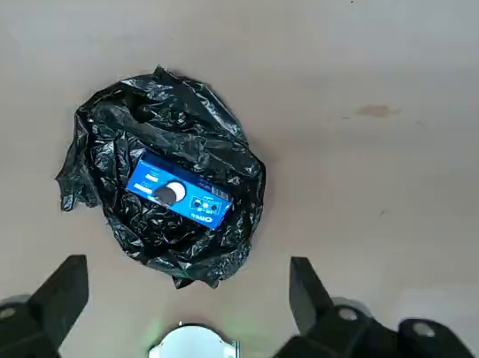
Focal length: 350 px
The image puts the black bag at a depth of 52.0 cm.
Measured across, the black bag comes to 37.0 cm.
